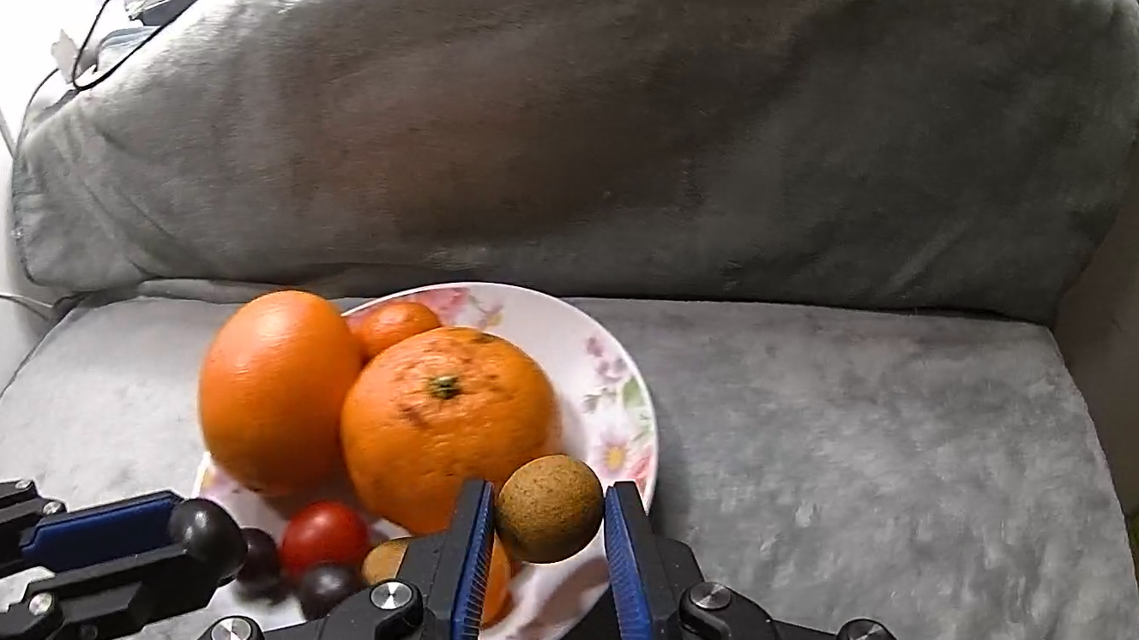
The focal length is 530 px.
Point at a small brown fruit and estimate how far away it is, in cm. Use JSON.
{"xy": [551, 499], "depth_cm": 11.8}
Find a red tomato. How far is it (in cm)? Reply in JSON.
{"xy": [327, 530], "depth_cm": 16.0}
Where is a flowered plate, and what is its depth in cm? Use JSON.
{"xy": [604, 395], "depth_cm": 18.9}
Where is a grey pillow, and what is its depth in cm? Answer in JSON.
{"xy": [708, 86], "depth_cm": 18.0}
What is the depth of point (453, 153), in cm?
22.1
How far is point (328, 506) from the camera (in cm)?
16.7
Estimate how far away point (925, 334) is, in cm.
20.5
